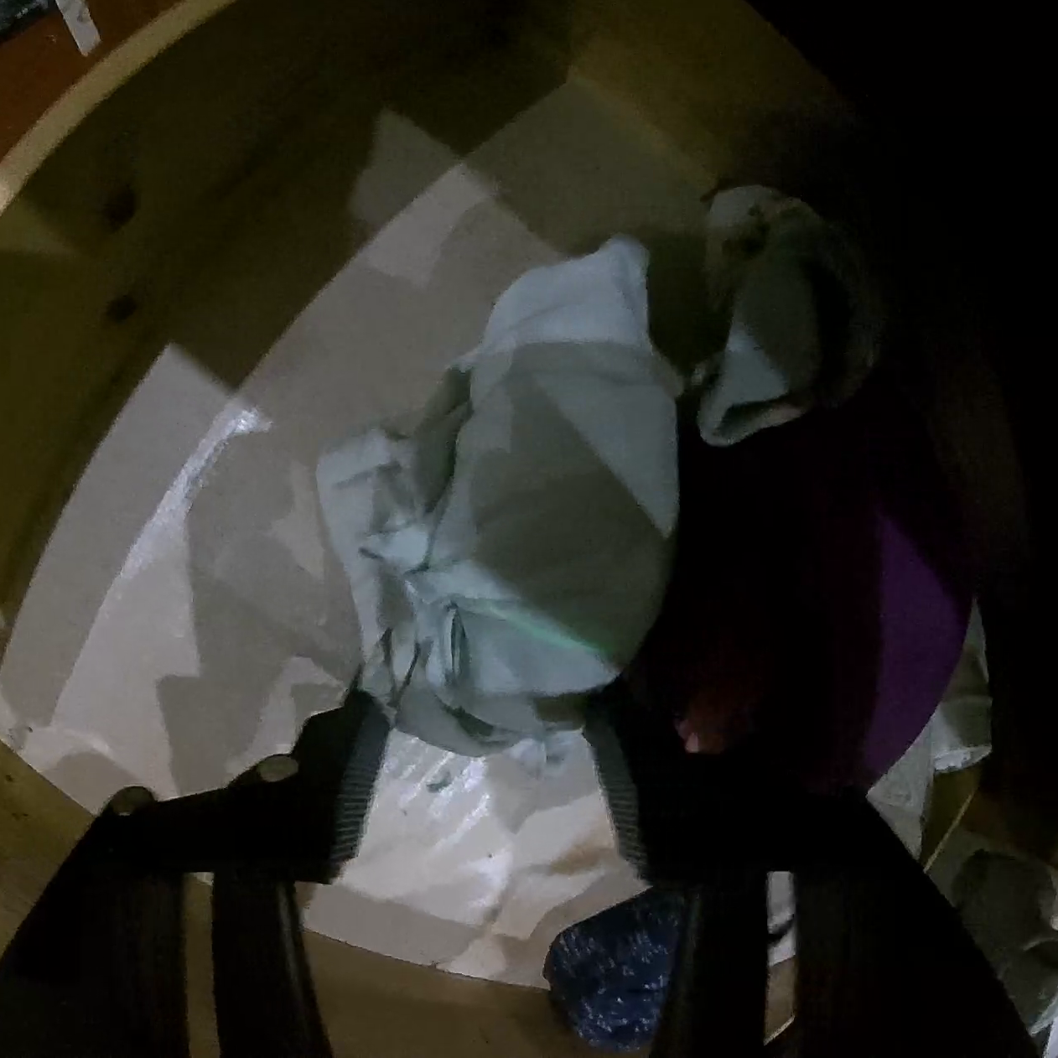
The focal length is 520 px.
Q: Quick check: width of the pale blue-green garment at (503, 530)?
A: Around 7.8 centimetres across.
